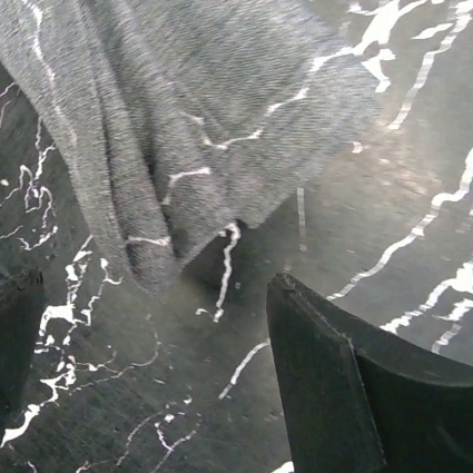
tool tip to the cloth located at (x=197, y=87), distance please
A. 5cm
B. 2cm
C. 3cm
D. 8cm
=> D.
